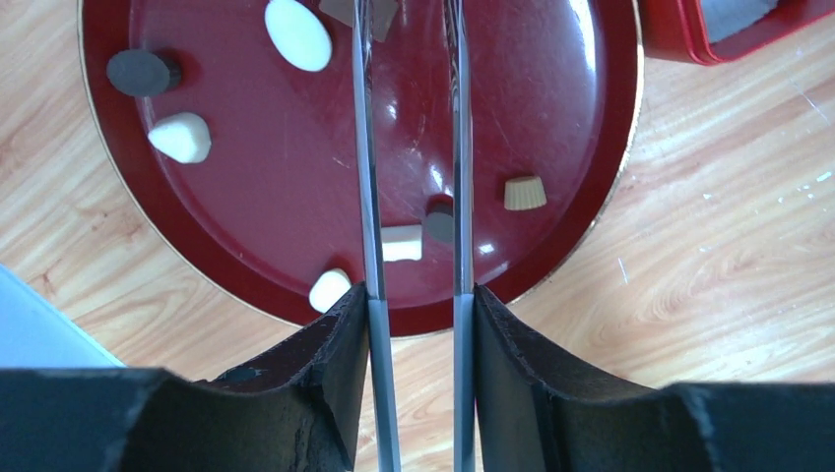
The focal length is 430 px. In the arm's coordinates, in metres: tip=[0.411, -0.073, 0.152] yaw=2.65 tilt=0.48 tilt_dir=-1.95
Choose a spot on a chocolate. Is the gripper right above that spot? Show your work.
Chocolate: pixel (180, 137)
Spot straight below the gripper: (434, 182)
Error right in the image ≈ -0.149 m
Error up in the image ≈ 0.029 m
Image right, in the arm's axes = (cos(yaw), sin(yaw)) = (cos(2.65), sin(2.65)) = (-0.882, 0.472)
Image up, in the arm's axes = (-sin(yaw), cos(yaw)) = (-0.472, -0.882)
Move = error right × image right + error up × image up = -0.149 × (-0.882, 0.472) + 0.029 × (-0.472, -0.882) = (0.118, -0.096) m
New position = tip + move = (0.411, -0.073) + (0.118, -0.096) = (0.529, -0.169) m
Length of the move = √(0.118² + (-0.096)²) = 0.152 m
Lined up (within 0.02 m)? 0.152 ≥ 0.02, so no
